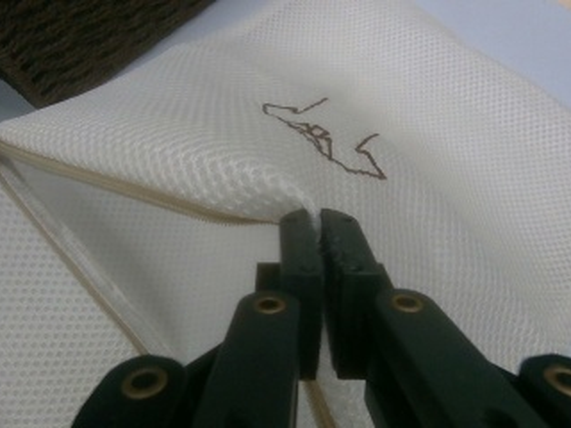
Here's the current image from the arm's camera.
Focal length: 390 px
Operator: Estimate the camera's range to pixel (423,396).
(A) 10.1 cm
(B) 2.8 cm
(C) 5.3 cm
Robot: (C)
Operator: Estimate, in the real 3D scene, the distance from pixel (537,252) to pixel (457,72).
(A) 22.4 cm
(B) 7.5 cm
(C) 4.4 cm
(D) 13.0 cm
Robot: (D)
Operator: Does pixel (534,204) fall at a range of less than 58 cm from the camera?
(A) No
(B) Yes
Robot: (B)
